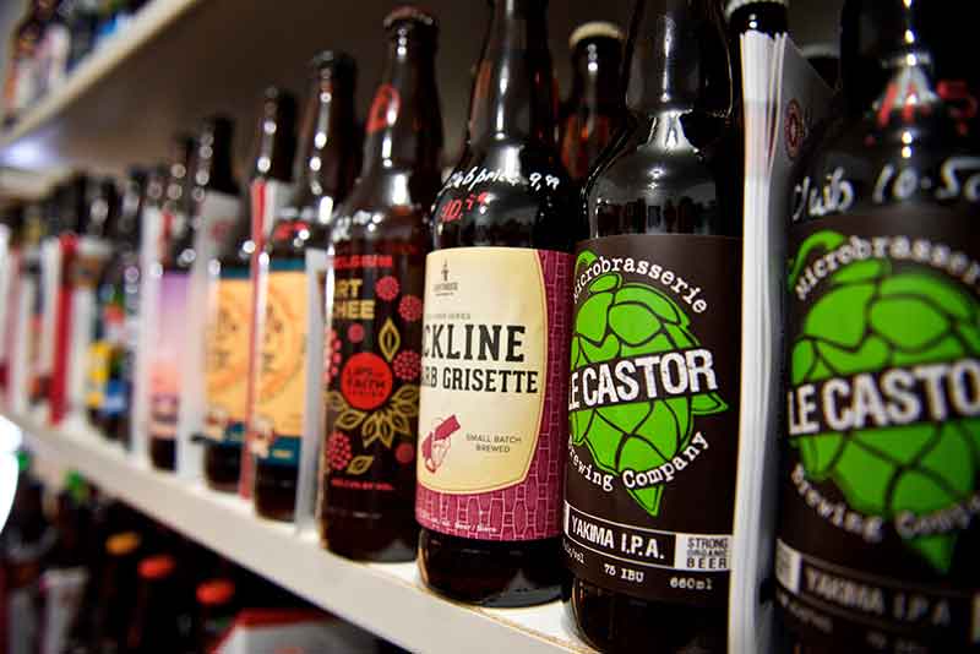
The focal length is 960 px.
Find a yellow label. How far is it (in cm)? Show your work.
Position in the image: (482, 368)
Opposite edges: (472, 492), (491, 248)
Size in the image = sqrt((491 - 472)^2 + (492 - 248)^2) = 245 px
Physical size: about 11.1 cm
Depth = focal length * physical size / size in the image = 960 * 11.1 / 245 = 43.5 cm
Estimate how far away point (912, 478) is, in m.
0.31
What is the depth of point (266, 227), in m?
0.60
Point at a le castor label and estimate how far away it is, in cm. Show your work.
Position in the image: (655, 415)
Opposite edges: (652, 599), (659, 235)
Size in the image = sqrt((659 - 652)^2 + (599 - 235)^2) = 364 px
Physical size: about 14.2 cm
Depth = focal length * physical size / size in the image = 960 * 14.2 / 364 = 37.5 cm
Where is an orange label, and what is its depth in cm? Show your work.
Position in the image: (228, 357)
Opposite edges: (221, 440), (234, 278)
Size in the image = sqrt((234 - 221)^2 + (440 - 278)^2) = 163 px
Physical size: about 11.1 cm
Depth = focal length * physical size / size in the image = 960 * 11.1 / 163 = 65.4 cm
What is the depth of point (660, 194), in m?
0.39
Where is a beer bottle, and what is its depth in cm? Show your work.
Position in the image: (382, 305)
Opposite edges: (358, 555), (407, 6)
Size in the image = sqrt((407 - 358)^2 + (555 - 6)^2) = 551 px
Physical size: about 29.2 cm
Depth = focal length * physical size / size in the image = 960 * 29.2 / 551 = 50.9 cm
